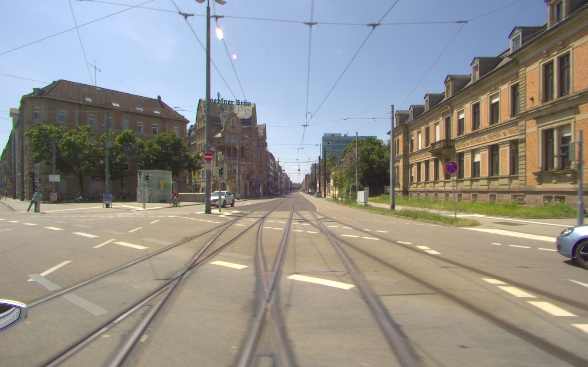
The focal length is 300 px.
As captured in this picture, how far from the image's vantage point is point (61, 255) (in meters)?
6.85

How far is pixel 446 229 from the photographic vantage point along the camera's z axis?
1293cm

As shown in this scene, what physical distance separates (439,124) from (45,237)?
3742cm

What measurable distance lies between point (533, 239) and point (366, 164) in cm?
5046

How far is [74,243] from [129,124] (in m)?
54.2

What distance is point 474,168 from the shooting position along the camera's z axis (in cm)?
2873

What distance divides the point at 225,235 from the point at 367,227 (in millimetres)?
6012

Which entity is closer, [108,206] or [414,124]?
[108,206]

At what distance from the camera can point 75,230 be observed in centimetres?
1110

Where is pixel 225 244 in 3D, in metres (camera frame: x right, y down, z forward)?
(-2.02, 1.56, 8.79)

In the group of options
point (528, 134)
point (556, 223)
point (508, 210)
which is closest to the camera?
point (556, 223)

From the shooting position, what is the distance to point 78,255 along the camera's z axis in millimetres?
7025

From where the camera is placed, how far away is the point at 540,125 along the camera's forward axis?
1961cm

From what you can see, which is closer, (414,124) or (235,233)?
(235,233)

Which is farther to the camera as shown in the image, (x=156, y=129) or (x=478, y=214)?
(x=156, y=129)

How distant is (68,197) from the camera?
4107 cm

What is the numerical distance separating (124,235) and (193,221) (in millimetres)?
4882

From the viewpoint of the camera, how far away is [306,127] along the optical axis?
19432mm

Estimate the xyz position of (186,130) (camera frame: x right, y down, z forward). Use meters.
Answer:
(-22.43, -11.71, 62.77)

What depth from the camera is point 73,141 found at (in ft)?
128

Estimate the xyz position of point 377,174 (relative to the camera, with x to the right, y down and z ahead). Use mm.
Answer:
(16819, -2875, 60631)

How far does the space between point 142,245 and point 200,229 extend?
12.6 ft

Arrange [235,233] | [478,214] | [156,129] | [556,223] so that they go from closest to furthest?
[235,233]
[556,223]
[478,214]
[156,129]
